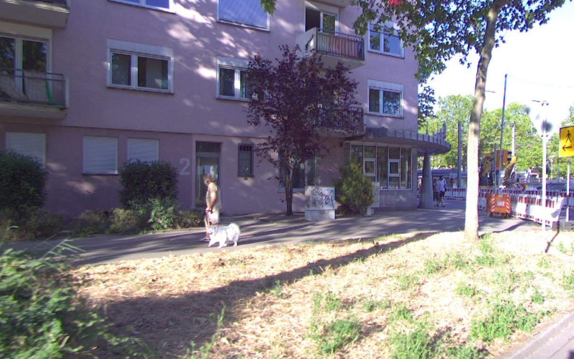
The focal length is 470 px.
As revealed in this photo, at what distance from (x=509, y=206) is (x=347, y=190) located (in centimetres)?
806

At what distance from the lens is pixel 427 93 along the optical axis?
4560cm

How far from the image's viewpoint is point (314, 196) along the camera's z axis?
607 inches

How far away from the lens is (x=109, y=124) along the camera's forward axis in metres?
15.8

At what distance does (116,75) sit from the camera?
1631 centimetres

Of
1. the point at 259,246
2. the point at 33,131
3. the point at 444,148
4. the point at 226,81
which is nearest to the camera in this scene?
the point at 259,246

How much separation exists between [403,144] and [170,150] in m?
10.9

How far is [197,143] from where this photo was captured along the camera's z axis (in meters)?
17.5

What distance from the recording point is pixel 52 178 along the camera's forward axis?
1506 centimetres

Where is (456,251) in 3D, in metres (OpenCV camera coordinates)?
(3.28, 1.34, 8.88)

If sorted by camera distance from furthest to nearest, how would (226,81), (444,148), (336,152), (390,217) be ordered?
(444,148) → (336,152) → (226,81) → (390,217)

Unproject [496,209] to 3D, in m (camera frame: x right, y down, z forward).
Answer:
(10.90, 1.52, 23.76)

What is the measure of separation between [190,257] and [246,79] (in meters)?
11.3

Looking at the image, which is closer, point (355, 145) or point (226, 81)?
point (226, 81)

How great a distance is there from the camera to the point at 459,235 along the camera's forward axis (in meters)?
11.2

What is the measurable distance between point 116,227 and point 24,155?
3.21 m

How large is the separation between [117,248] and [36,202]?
4.35m

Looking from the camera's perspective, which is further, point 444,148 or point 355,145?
point 444,148

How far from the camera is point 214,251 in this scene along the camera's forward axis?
886cm

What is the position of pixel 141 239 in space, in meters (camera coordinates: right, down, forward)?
(-3.32, 1.32, 10.94)

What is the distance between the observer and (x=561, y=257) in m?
8.13

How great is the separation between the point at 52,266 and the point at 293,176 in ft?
32.9

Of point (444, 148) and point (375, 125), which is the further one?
point (444, 148)
